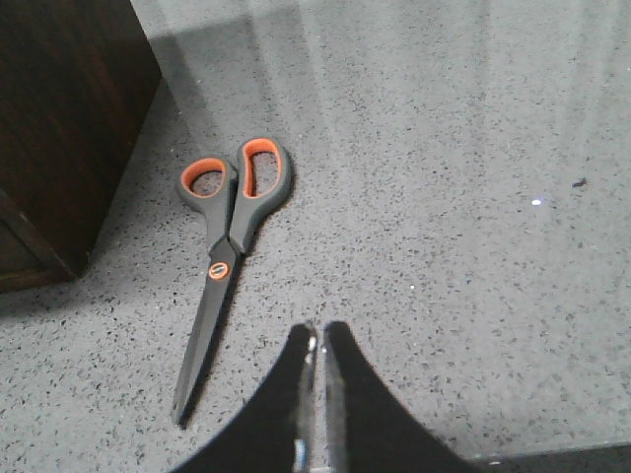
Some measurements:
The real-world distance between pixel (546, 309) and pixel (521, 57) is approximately 23.3 centimeters.
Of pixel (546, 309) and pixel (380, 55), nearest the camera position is pixel (546, 309).
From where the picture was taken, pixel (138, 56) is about 42.2 centimeters away.
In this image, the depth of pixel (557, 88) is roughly 33.4 centimeters.
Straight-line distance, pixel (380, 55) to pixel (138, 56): 20.9 centimeters.
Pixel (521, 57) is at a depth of 37.2 centimeters.
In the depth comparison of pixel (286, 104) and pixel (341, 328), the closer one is pixel (341, 328).
